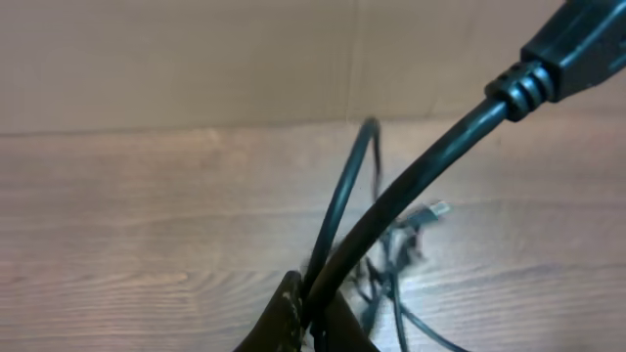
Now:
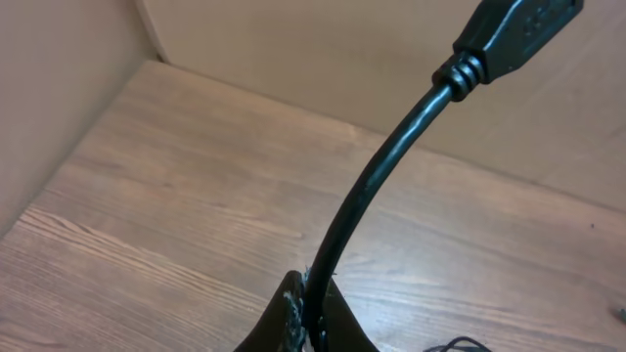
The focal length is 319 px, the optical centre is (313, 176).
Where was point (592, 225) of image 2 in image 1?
[498, 139]
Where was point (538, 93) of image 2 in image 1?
[362, 23]
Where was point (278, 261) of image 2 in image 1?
[167, 316]
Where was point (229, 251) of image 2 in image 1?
[109, 327]
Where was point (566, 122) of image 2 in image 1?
[413, 43]
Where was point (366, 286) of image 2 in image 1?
hidden
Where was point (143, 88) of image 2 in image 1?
out of view
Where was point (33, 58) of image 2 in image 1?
out of view
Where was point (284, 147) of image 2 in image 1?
[143, 182]
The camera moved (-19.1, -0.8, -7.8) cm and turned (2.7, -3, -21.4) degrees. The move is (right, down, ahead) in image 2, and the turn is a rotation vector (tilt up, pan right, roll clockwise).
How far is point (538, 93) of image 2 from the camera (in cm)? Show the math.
Match in image 1: (362, 23)
Lens distortion: small
With the camera's turn undone = (362, 23) rotated by (-2.7, 3, 21.4) degrees = (427, 70)
Parallax in x = 427 - 538 = -111 px
Pixels from centre = 427 - 313 = 114 px
Depth = (focal length · move right - pixels from centre · move ahead) / parallax = (319 · (-19.1) - 114 · (-7.8)) / (-111) = (-6092.9 - (-889.2)) / (-111) = -5203.7 / (-111) = 46.9 cm
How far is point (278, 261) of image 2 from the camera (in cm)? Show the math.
Match in image 1: (167, 316)
Lens distortion: small
With the camera's turn undone = (167, 316) rotated by (-2.7, 3, 21.4) degrees = (141, 270)
Parallax in x = 141 - 278 = -137 px
Pixels from centre = 141 - 313 = -172 px
Depth = (focal length · move right - pixels from centre · move ahead) / parallax = (319 · (-19.1) - (-172) · (-7.8)) / (-137) = (-6092.9 - 1341.6) / (-137) = -7434.5 / (-137) = 54.3 cm
